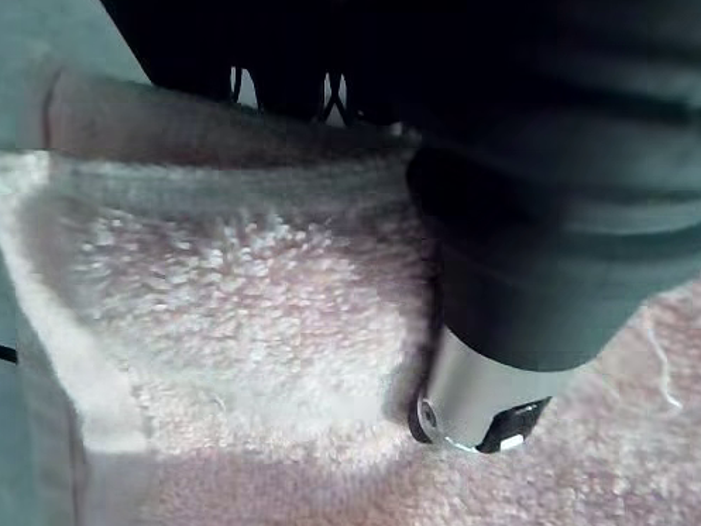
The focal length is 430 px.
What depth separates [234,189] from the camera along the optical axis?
0.08 meters

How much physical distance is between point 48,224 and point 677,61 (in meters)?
0.10

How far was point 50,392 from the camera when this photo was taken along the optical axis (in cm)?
10.6

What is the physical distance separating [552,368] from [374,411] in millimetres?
44

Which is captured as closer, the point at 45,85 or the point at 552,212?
the point at 552,212

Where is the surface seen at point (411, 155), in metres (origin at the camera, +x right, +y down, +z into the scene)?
(0.010, -0.019, 0.073)

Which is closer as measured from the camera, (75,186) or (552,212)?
(552,212)

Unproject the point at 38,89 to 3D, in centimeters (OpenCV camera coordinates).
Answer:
(-6.7, -3.7, 9.8)

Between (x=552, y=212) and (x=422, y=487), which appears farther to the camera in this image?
(x=422, y=487)

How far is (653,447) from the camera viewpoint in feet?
0.33

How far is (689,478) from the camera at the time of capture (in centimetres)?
9.9

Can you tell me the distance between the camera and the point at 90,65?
10.0 centimetres

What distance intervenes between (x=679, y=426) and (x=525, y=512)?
0.148 ft

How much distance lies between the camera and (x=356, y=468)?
0.340 ft

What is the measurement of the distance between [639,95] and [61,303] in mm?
104

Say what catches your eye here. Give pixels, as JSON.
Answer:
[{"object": "terry cloth", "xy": [234, 289]}]

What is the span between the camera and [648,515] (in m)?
0.10

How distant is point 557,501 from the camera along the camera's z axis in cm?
9.9
